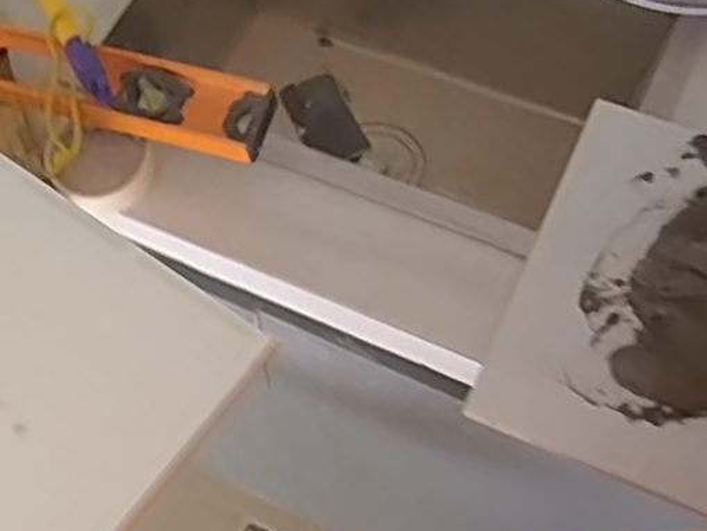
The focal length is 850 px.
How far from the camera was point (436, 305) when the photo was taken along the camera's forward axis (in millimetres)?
654

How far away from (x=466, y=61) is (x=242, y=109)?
0.421 metres

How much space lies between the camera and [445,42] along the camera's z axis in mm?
1026

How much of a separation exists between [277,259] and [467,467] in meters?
0.318

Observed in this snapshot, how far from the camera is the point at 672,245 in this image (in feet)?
2.126

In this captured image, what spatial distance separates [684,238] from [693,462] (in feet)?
0.525

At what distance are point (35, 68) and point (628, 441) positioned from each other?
1.840ft

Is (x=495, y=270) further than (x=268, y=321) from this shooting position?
No

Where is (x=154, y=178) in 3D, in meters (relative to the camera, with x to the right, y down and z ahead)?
(-0.166, -0.071, 0.702)

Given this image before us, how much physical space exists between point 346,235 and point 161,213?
0.154m

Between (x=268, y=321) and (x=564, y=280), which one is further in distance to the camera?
(x=268, y=321)

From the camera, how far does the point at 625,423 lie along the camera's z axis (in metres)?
0.618

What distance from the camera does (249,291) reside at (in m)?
0.711

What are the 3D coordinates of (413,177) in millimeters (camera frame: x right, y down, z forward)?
(61, -93, 967)

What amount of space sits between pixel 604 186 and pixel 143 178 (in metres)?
0.369

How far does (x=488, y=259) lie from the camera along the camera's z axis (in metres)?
0.682

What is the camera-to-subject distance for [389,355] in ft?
2.296

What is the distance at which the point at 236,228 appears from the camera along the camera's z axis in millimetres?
683

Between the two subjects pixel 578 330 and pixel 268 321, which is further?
pixel 268 321

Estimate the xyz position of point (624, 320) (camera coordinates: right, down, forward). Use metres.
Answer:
(0.195, 0.043, 0.651)

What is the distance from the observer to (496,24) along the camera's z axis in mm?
976
